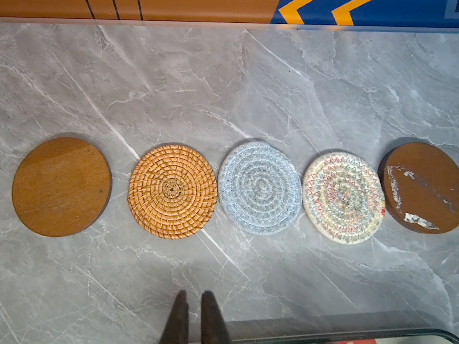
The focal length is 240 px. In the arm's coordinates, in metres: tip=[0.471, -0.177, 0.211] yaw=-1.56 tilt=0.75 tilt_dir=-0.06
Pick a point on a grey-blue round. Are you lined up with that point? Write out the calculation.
Grey-blue round: at (260, 199)
Going straight down, the gripper lands at: (182, 264)
Offset right in the image ~ 0.094 m
Offset up in the image ~ 0.070 m
Image right, in the arm's axes = (cos(yaw), sin(yaw)) = (cos(-1.56), sin(-1.56)) = (0.011, -1.000)
Image up, in the arm's axes = (-sin(yaw), cos(yaw)) = (1.000, 0.011)
Move = offset right * image right + offset up * image up = 0.094 * (0.011, -1.000) + 0.070 * (1.000, 0.011) = (0.071, -0.093) m
Goal = tip + move = (0.471, -0.177) + (0.071, -0.093) = (0.542, -0.270) m
Distance to move = sqrt(0.071**2 + (-0.093)**2) = 0.117 m
Lined up (within 0.02 m)? 0.117 >= 0.02, so no
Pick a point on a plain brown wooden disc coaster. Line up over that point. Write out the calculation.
Plain brown wooden disc coaster: at (60, 187)
Going straight down, the gripper lands at: (182, 264)
Offset right in the image ~ -0.141 m
Offset up in the image ~ 0.082 m
Image right, in the arm's axes = (cos(yaw), sin(yaw)) = (cos(-1.56), sin(-1.56)) = (0.011, -1.000)
Image up, in the arm's axes = (-sin(yaw), cos(yaw)) = (1.000, 0.011)
Move = offset right * image right + offset up * image up = -0.141 * (0.011, -1.000) + 0.082 * (1.000, 0.011) = (0.080, 0.142) m
Goal = tip + move = (0.471, -0.177) + (0.080, 0.142) = (0.551, -0.035) m
Distance to move = sqrt(0.080**2 + 0.142**2) = 0.163 m
Lined up before moving (within 0.02 m)? 0.163 >= 0.02, so no
